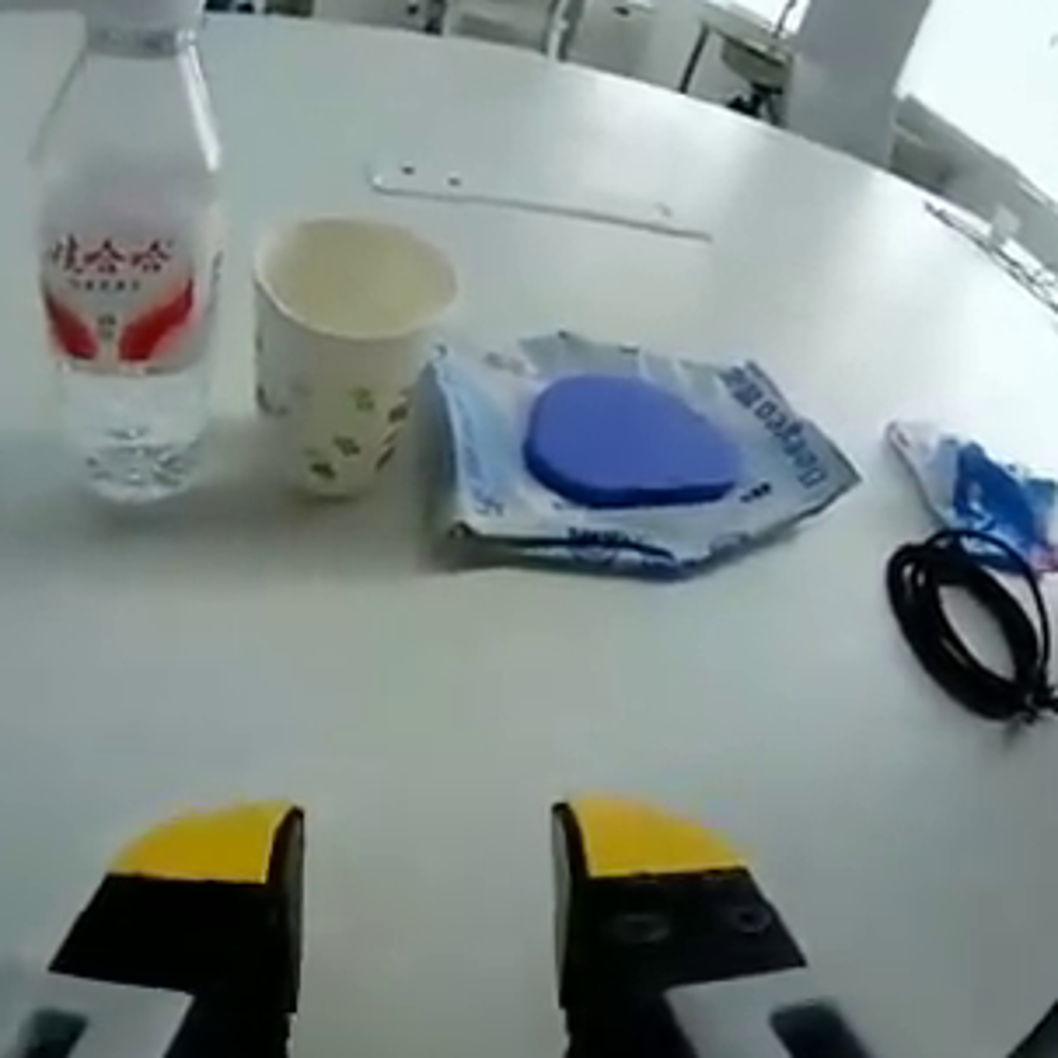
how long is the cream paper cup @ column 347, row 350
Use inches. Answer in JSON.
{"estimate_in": 3.8}
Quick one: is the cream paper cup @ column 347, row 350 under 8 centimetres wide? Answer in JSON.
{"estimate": true}
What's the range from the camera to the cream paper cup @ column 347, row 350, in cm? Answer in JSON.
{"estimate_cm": 20.6}
